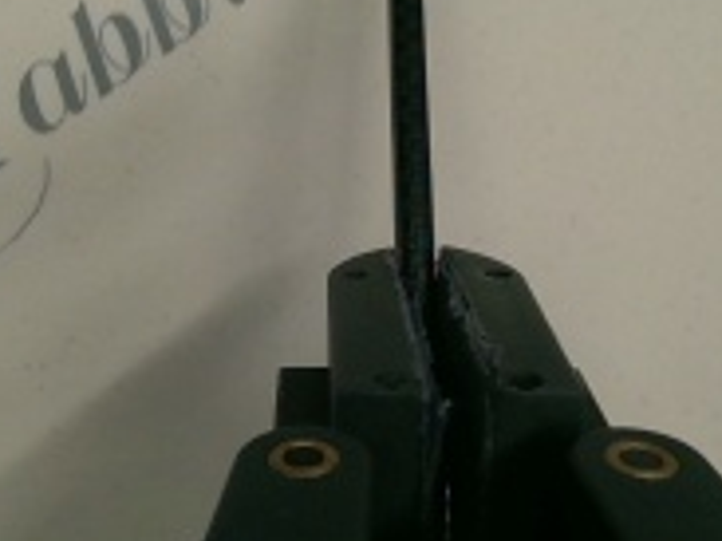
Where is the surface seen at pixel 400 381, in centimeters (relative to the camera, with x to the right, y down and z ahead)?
(0.4, 1.0, 7.8)

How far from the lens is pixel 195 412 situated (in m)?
0.13

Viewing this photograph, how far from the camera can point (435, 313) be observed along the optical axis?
0.322 ft

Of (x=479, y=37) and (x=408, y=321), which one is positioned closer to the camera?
(x=408, y=321)

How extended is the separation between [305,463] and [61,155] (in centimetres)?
8.9

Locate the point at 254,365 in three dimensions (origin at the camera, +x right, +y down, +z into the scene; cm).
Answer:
(-1.7, 1.5, 13.4)

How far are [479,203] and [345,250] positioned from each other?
0.03 m

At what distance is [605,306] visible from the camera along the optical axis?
0.15 meters

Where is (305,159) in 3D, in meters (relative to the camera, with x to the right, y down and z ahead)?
(-0.010, -0.019, 0.148)

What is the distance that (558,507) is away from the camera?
0.244 ft

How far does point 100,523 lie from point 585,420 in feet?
0.25

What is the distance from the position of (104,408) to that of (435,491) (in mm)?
64

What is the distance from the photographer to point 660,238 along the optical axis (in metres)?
0.15

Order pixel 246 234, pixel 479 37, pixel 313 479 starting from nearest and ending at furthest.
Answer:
pixel 313 479 < pixel 246 234 < pixel 479 37

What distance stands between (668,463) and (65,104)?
11.4cm

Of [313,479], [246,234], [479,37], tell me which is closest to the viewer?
[313,479]

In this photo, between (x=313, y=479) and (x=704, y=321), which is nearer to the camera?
(x=313, y=479)

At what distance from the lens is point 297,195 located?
14.5 cm

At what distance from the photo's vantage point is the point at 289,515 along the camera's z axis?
0.06 meters

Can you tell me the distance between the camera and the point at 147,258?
0.14 m

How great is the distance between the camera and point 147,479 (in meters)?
0.12

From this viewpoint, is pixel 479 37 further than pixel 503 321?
Yes

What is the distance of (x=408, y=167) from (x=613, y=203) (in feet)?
0.19
